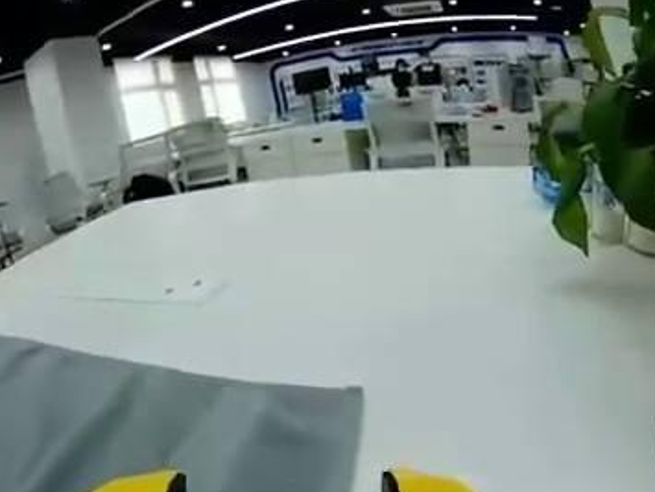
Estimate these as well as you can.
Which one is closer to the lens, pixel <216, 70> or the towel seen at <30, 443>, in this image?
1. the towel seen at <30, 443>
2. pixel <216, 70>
1. the towel seen at <30, 443>
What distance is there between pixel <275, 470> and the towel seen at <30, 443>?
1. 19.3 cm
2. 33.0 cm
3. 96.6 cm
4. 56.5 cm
1. 19.3 cm
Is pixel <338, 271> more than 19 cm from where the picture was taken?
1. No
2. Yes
2. Yes
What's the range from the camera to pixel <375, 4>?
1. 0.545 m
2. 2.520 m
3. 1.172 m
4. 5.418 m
4. 5.418 m
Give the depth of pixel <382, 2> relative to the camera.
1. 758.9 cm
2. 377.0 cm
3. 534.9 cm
3. 534.9 cm
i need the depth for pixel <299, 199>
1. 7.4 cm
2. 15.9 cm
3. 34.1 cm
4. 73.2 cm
4. 73.2 cm
